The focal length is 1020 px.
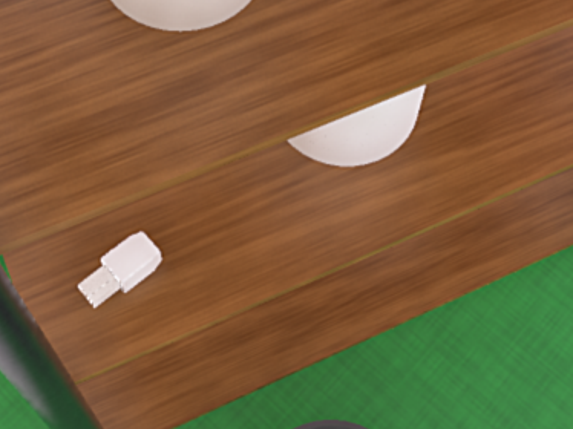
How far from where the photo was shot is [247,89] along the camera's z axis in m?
0.349

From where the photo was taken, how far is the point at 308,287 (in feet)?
2.166

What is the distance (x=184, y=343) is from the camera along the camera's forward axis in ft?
2.113

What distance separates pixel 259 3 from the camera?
363mm

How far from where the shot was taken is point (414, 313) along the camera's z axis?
2.148 ft

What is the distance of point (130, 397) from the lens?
630 mm

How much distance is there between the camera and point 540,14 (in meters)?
0.364

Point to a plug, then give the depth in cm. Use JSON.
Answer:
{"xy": [121, 268], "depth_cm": 47.7}
